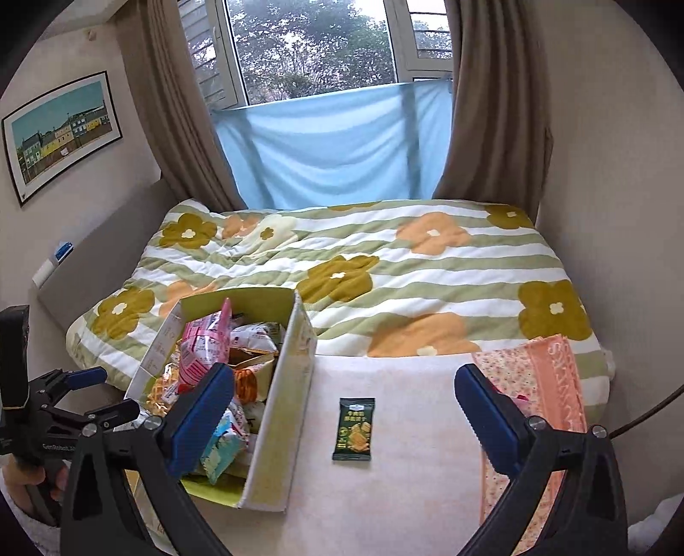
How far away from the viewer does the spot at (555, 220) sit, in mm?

roughly 865 mm

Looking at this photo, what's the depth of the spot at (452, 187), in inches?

roughly 45.3 in

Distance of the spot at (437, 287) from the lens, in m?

roughly 0.747 m

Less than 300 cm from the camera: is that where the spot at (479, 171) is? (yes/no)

yes

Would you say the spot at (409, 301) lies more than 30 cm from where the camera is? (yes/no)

yes

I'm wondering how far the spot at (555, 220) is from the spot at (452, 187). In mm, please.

roughly 544 mm

